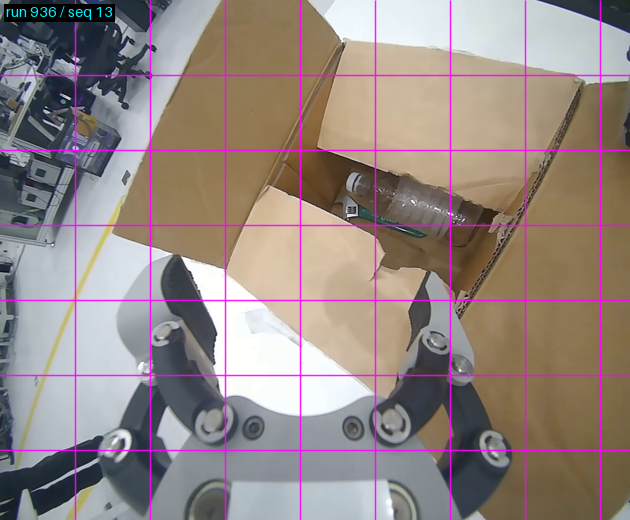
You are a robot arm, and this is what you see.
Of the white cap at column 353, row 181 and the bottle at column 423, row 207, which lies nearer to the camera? the bottle
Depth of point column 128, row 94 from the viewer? 90.1 inches
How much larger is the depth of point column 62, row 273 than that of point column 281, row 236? 85.0 inches
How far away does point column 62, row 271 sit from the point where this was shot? 95.7 inches
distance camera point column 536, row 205 6.3 inches
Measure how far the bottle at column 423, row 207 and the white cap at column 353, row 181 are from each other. 4.1 inches
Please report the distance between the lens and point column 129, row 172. 79.3 inches
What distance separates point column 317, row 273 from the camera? 9.4 inches
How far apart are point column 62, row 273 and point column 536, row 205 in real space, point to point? 144.1 inches
